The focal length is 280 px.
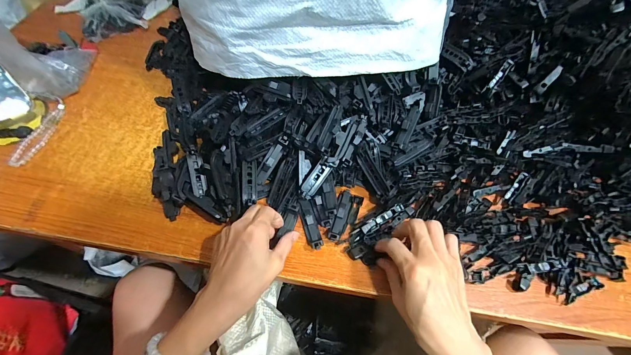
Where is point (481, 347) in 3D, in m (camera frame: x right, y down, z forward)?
(0.147, 0.151, 0.245)

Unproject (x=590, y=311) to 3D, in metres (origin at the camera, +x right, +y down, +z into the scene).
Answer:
(0.303, 0.147, 0.306)

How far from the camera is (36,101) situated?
1.402 feet

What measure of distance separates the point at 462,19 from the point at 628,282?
400mm

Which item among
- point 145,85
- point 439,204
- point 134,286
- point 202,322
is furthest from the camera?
point 145,85

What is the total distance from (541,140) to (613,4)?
6.43 inches

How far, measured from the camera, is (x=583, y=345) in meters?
0.785

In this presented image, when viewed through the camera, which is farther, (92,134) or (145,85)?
(145,85)

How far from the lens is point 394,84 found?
13.88 inches

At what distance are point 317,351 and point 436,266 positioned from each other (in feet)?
1.590

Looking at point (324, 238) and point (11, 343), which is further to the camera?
point (11, 343)

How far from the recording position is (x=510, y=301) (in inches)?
12.19

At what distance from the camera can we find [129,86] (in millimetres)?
479

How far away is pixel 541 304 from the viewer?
30.9cm

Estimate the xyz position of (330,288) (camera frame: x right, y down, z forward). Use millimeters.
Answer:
(17, 127, 317)

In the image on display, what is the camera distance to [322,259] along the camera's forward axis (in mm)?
332

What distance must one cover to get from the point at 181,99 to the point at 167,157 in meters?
0.101

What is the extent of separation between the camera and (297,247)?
1.112 ft

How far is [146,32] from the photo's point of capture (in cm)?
55.7

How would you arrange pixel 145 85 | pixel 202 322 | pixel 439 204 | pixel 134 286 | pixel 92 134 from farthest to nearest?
pixel 145 85 > pixel 92 134 > pixel 134 286 > pixel 439 204 > pixel 202 322

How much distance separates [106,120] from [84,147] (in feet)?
0.174

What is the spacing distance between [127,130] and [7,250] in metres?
0.703

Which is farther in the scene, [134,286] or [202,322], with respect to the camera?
[134,286]
